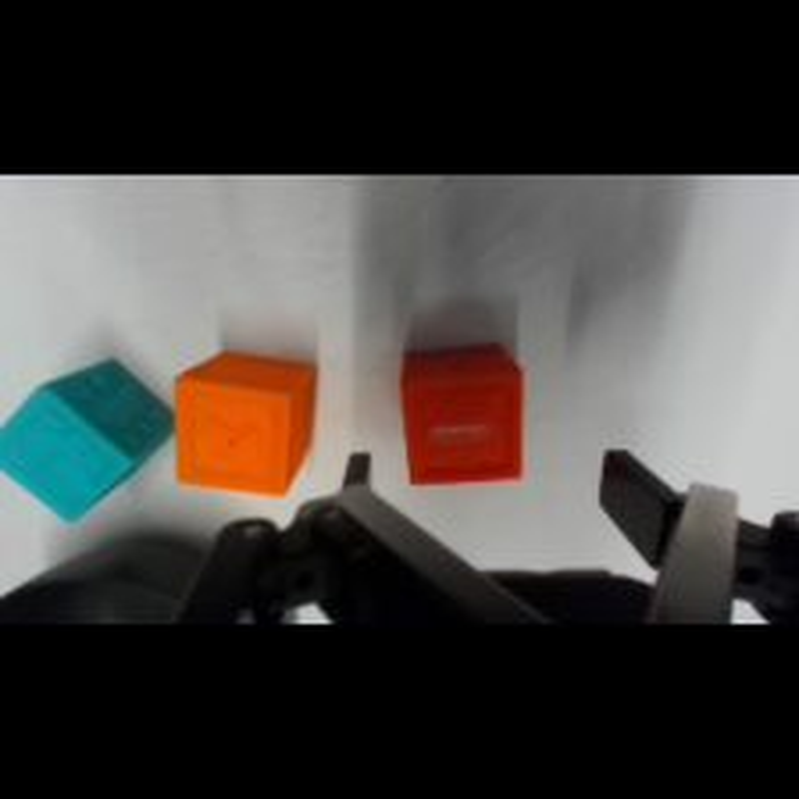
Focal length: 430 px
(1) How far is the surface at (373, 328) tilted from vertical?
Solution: around 90 degrees
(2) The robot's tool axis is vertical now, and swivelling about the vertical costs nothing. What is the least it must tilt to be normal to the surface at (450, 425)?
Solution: around 1 degree
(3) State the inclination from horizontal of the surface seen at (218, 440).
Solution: around 2 degrees
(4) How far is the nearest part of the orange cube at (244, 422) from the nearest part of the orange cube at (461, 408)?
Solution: around 48 mm
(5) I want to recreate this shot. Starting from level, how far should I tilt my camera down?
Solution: around 72 degrees
